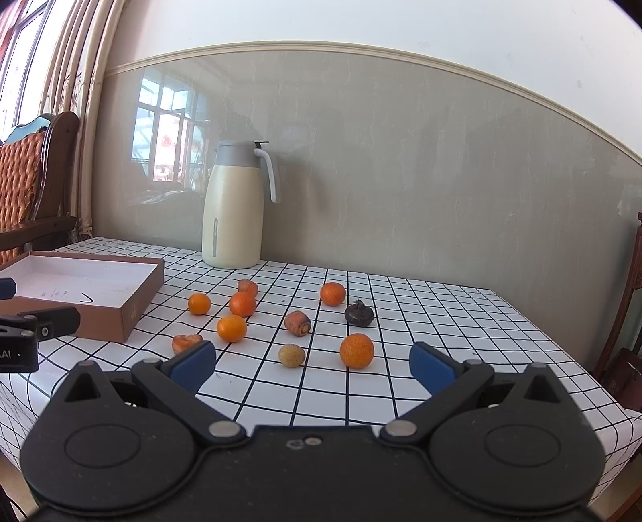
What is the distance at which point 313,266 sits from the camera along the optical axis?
2.484 feet

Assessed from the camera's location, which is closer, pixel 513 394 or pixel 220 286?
pixel 513 394

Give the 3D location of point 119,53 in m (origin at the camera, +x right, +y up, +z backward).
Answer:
(-0.668, 0.759, -0.654)

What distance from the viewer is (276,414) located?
248 millimetres

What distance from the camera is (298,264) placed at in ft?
2.495

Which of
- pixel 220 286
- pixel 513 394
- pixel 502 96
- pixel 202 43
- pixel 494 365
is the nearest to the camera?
pixel 513 394

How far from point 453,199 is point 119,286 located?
758 millimetres

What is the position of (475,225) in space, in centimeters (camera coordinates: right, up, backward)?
(41.7, 12.2, -68.7)

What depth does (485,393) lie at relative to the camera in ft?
0.251

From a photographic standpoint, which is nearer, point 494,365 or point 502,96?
point 494,365

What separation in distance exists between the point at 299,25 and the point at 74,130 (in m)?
0.763

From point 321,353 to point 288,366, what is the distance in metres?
0.055

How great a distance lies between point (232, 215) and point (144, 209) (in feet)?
1.252

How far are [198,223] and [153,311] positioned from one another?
1.374ft

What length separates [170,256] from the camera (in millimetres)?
673

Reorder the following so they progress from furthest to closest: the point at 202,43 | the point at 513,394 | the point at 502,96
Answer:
the point at 202,43, the point at 502,96, the point at 513,394

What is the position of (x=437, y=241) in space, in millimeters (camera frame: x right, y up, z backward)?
(313, 79, -709)

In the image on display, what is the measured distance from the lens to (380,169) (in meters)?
0.680

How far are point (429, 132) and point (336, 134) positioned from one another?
23.3cm

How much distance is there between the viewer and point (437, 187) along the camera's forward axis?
26.58 inches

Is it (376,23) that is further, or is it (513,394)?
(376,23)

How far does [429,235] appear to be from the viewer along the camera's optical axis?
70.8 cm

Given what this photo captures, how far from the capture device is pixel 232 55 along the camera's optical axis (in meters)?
0.633
